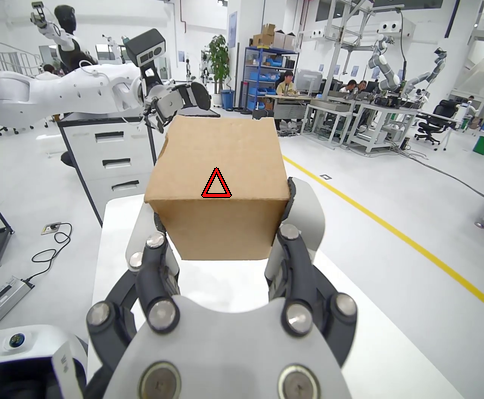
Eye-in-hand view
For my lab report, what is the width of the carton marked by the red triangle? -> roughly 0.077 meters
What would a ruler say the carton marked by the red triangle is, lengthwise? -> roughly 0.112 meters
